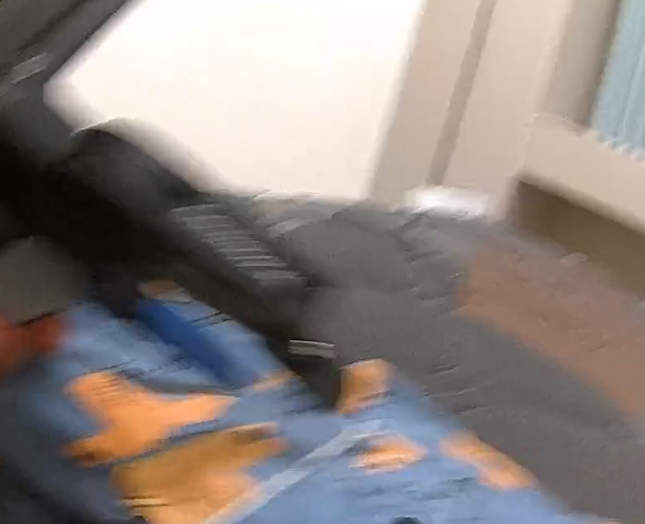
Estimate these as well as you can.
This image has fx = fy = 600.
pixel (362, 105) camera depth	2.29 m
measured depth of pixel (260, 6)	1.81 m
range delta pixel (400, 175) minus pixel (44, 118)	2.18 m
lens-to-pixel (412, 174) distance	2.29 m
straight-line distance pixel (412, 174) to pixel (44, 118)	2.20 m
pixel (628, 57) depth from viewpoint	2.16 m
